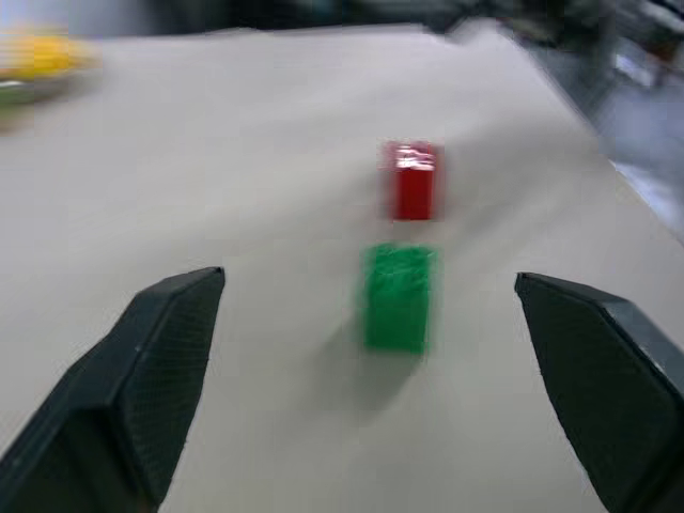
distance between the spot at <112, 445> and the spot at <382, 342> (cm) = 13.2
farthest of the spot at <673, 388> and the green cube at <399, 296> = green cube at <399, 296>
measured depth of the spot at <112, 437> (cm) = 5.8
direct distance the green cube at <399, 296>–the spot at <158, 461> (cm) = 11.3
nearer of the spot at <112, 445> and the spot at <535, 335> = spot at <112, 445>
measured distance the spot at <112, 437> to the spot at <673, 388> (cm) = 7.8
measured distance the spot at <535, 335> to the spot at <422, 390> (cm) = 8.5
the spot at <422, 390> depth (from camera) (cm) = 17.0
